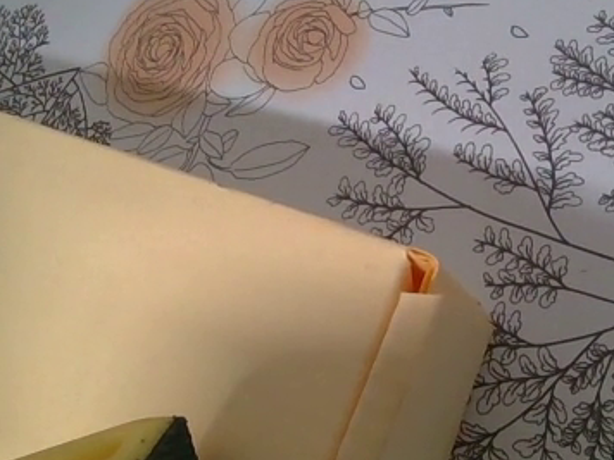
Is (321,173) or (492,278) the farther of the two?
(321,173)

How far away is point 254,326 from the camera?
0.330ft

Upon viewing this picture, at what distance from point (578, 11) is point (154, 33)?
112mm

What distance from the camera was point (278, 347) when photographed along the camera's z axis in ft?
0.322

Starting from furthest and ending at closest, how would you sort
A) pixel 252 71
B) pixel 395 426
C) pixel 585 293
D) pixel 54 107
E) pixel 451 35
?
pixel 54 107
pixel 252 71
pixel 451 35
pixel 585 293
pixel 395 426

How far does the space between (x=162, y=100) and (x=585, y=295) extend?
0.115 m

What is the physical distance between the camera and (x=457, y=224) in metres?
0.133

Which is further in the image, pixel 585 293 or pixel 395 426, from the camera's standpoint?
pixel 585 293

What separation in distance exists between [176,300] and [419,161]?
2.37 inches

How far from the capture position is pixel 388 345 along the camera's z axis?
9.2 cm

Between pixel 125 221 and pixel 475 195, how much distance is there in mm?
66

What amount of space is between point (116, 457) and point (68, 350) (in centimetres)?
3.6

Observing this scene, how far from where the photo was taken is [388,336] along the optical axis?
0.093 meters

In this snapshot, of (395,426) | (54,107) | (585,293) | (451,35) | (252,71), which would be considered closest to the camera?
(395,426)

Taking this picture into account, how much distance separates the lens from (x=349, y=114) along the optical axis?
0.497ft

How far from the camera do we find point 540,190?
12.7 cm

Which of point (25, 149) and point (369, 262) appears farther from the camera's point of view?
point (25, 149)

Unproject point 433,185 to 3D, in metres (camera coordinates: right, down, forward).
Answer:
(0.026, -0.009, 0.138)

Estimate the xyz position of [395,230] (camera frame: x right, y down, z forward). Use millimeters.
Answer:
(19, 0, 139)

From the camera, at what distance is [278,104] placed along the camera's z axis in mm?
161

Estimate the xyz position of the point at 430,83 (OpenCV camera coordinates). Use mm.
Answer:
(27, -32, 144)

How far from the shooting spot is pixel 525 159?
0.130m
